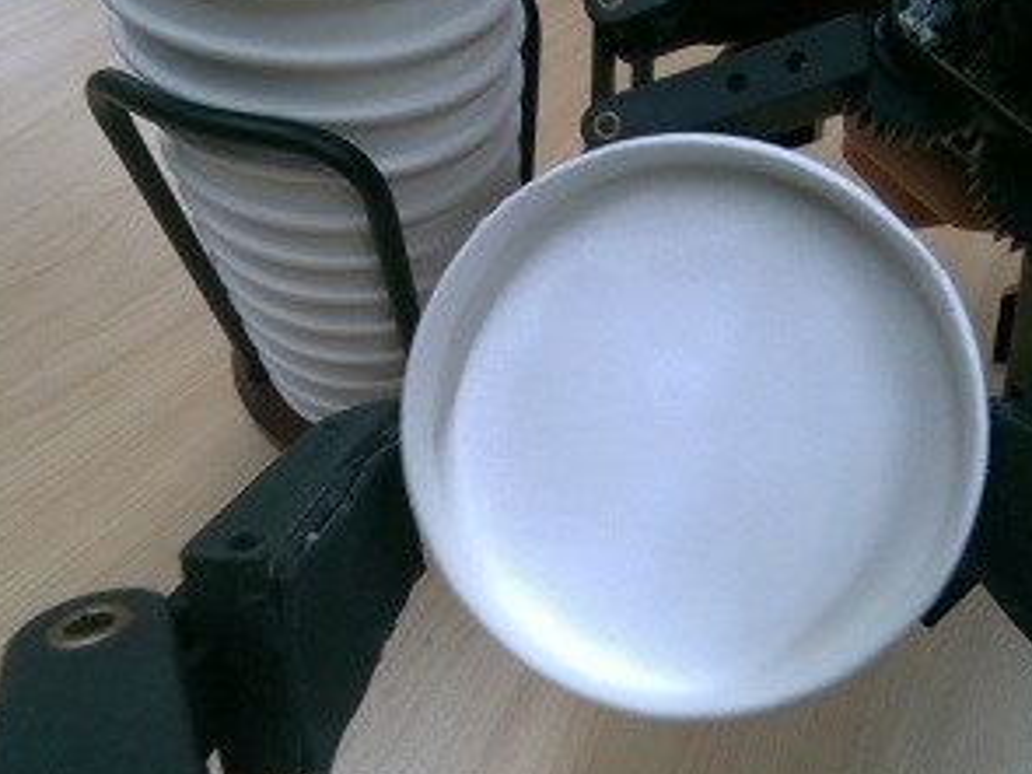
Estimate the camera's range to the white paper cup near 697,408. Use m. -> 0.080 metres
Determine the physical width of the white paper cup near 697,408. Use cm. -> 5.9 centimetres
